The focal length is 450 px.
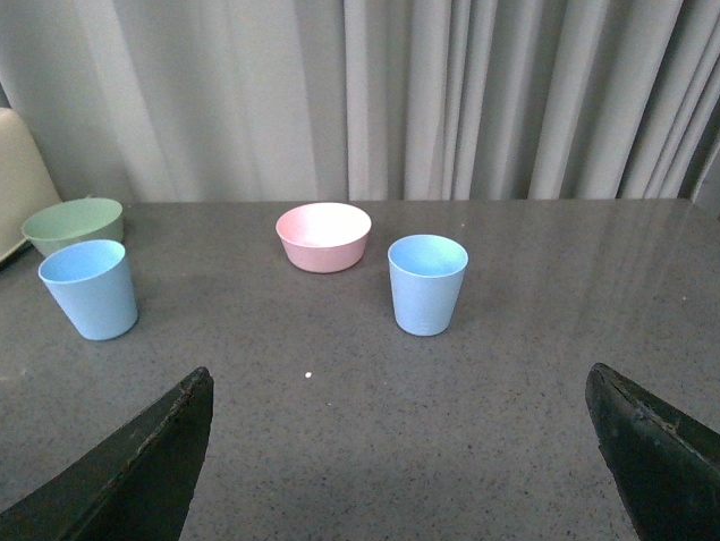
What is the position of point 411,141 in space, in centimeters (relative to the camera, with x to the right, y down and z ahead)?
(7.8, -19.7, 69.2)

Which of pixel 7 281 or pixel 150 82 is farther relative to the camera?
pixel 150 82

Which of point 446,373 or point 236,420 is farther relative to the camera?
point 446,373

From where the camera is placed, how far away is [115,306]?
0.443 metres

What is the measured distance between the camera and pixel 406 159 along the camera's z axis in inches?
28.20

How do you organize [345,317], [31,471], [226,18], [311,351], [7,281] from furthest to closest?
[226,18], [7,281], [345,317], [311,351], [31,471]

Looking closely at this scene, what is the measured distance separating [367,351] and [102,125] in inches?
22.20

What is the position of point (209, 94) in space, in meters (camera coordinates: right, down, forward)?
(-0.223, -0.260, 0.668)

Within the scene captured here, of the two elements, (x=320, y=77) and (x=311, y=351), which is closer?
(x=311, y=351)

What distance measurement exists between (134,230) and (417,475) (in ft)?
1.798

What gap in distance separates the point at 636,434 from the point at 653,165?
760 mm

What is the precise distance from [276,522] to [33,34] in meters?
0.708

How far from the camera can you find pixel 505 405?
385mm

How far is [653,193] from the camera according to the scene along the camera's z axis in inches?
28.88

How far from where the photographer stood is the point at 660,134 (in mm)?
664

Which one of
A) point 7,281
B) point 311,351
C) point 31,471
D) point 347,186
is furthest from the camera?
point 347,186

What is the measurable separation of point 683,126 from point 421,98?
38.8cm

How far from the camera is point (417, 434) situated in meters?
0.361

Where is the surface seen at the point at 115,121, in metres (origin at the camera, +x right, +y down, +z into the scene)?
(-0.368, -0.223, 0.677)

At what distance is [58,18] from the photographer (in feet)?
2.007

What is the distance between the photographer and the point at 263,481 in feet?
1.074

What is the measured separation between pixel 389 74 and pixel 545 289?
36.5 cm

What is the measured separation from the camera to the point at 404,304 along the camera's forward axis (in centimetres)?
44.5
